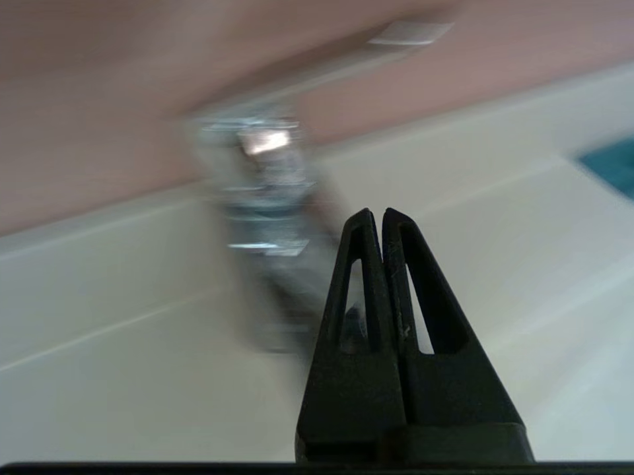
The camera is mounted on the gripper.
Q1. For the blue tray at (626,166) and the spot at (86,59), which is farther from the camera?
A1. the blue tray at (626,166)

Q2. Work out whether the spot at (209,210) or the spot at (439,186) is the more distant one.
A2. the spot at (439,186)

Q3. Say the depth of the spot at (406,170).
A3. 31.8 cm

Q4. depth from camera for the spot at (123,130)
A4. 23.4 cm

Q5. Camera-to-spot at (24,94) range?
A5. 20.5 cm

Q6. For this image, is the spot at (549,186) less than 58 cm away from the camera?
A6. yes

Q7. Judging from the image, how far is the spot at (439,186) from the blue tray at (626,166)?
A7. 23.6 cm

